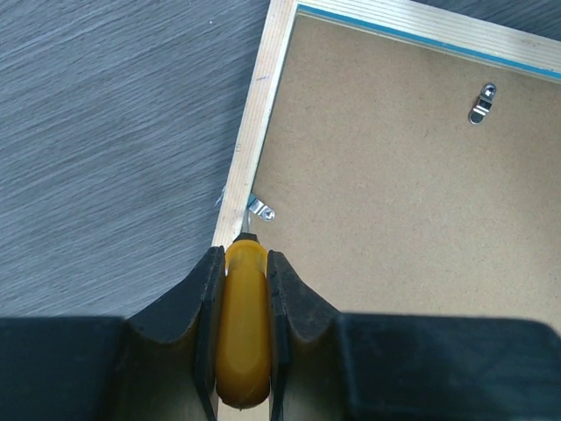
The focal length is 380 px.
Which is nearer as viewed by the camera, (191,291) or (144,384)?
(144,384)

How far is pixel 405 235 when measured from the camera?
0.234 meters

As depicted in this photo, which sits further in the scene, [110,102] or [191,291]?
[110,102]

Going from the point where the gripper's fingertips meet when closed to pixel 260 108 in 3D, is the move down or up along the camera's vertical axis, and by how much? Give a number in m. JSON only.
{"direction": "up", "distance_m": 0.077}

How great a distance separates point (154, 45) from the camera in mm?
213

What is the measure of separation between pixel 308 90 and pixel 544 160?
144 millimetres

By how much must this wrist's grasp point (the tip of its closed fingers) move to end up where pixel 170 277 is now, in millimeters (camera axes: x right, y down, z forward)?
(-57, 25, 91)

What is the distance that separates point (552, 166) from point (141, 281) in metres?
0.259

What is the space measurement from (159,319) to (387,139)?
183 millimetres

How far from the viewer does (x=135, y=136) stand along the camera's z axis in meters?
0.222

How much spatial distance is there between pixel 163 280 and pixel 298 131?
0.415 ft

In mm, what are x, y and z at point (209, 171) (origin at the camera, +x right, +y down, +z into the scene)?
(-43, -24, 228)

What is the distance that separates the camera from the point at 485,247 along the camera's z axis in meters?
0.239

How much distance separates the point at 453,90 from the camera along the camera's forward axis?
22.1 centimetres

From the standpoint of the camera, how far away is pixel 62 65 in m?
0.212

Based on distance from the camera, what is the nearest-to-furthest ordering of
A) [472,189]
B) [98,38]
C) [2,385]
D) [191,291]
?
1. [2,385]
2. [191,291]
3. [98,38]
4. [472,189]

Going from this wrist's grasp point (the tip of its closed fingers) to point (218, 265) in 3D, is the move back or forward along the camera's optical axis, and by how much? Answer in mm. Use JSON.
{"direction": "back", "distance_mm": 31}

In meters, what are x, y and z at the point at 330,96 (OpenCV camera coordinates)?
(0.028, -0.064, 0.217)

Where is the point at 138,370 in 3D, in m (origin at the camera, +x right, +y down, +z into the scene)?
(-0.012, 0.013, 0.030)

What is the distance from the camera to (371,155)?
0.224 m

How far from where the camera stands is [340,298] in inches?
9.48

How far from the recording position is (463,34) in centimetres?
21.2

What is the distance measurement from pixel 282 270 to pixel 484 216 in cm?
17.0

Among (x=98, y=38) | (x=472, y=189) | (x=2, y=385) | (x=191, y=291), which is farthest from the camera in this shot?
(x=472, y=189)

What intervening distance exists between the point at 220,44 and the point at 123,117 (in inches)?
2.82

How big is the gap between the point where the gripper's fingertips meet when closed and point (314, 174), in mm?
93
